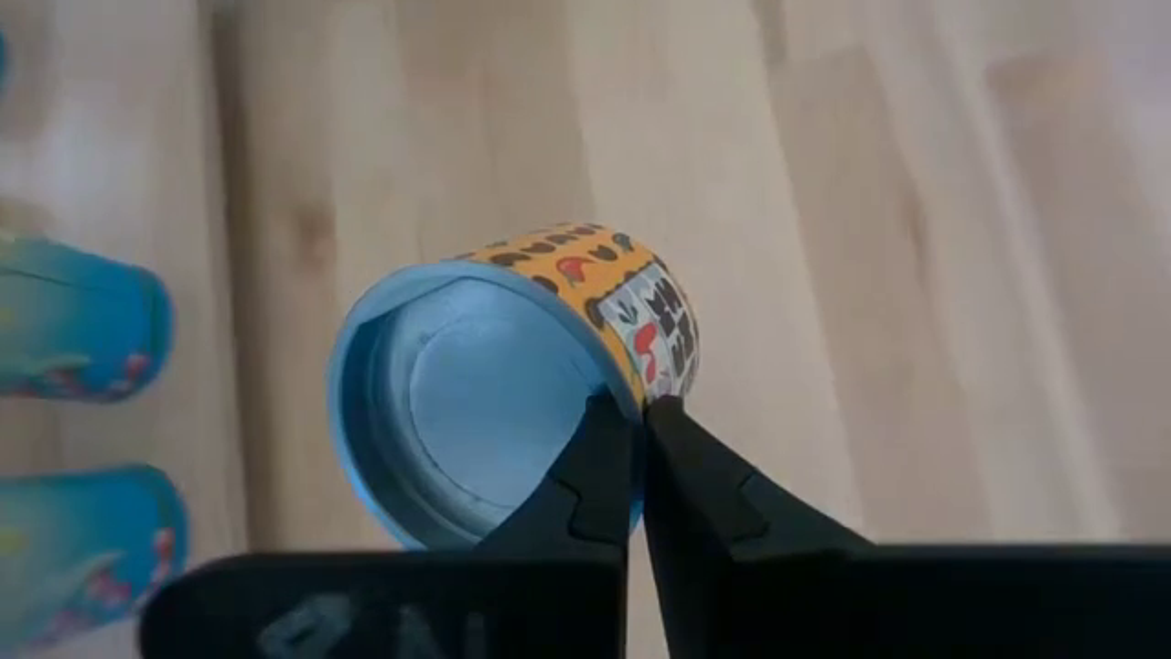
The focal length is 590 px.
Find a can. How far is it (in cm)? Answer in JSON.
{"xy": [472, 420], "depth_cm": 11.9}
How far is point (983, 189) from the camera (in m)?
0.27
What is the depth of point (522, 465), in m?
0.12
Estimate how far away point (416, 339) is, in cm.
11.9
